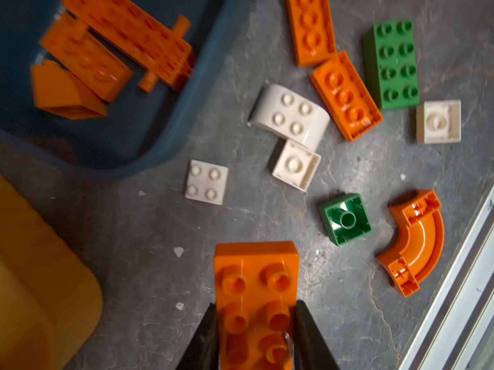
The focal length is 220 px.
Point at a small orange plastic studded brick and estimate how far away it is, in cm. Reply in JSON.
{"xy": [255, 269], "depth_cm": 7.7}
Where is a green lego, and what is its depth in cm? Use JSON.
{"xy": [389, 48], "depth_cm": 17.2}
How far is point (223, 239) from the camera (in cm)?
19.9
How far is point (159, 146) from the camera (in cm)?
12.8
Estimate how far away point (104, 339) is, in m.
0.202
